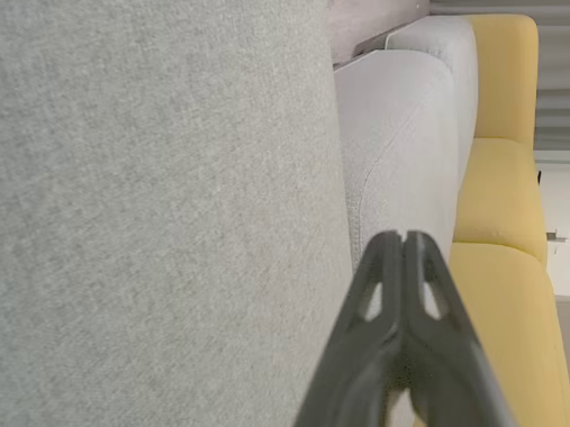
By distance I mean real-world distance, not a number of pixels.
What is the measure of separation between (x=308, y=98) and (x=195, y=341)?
15.8 centimetres

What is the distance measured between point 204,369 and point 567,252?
227.5 centimetres

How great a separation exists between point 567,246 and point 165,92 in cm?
236.8

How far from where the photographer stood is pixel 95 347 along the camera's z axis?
15.8 cm

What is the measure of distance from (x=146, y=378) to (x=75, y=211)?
0.059 meters

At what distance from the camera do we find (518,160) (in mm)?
2347

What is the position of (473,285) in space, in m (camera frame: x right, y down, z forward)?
(0.517, 0.202, 1.449)

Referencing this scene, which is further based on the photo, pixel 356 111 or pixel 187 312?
pixel 356 111

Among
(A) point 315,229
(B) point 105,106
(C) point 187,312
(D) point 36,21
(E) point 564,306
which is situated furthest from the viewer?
(E) point 564,306

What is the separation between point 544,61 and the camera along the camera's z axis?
3.228 m

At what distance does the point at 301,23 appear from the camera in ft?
0.978

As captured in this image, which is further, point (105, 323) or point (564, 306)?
point (564, 306)

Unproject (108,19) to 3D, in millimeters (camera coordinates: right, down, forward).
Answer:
(-47, -52, 158)

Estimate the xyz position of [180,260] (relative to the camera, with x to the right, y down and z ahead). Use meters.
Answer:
(-0.033, 0.015, 0.192)

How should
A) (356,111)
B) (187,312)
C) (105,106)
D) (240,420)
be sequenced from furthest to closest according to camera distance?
1. (356,111)
2. (240,420)
3. (187,312)
4. (105,106)

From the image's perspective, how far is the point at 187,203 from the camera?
0.194 meters

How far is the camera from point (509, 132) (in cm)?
263.5

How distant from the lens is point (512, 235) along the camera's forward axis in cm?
170.0

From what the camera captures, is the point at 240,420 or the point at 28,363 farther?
the point at 240,420

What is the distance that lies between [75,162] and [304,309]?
17.3 cm

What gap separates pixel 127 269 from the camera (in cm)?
16.9

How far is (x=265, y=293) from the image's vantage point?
0.827 feet

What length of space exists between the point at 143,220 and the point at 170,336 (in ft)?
0.134
